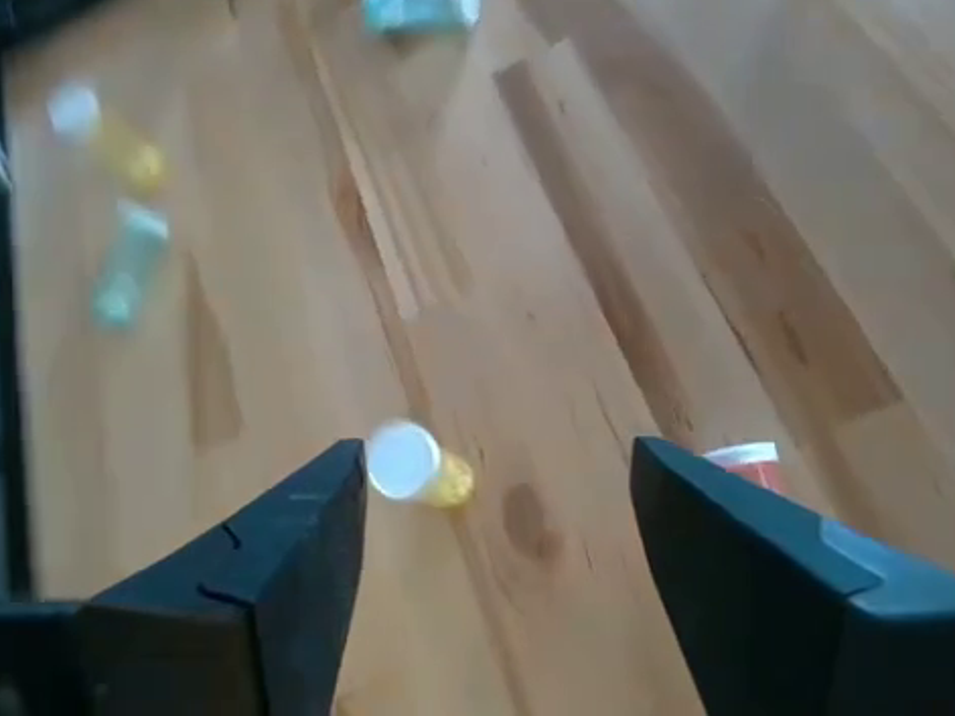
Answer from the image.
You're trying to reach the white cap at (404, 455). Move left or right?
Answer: Left
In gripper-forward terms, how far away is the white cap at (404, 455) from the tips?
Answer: 109 millimetres
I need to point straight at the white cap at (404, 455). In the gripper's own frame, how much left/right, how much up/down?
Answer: 26 millimetres left / 61 millimetres down
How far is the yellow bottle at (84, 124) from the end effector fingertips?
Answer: 343 millimetres
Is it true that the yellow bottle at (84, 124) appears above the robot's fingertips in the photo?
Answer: Yes
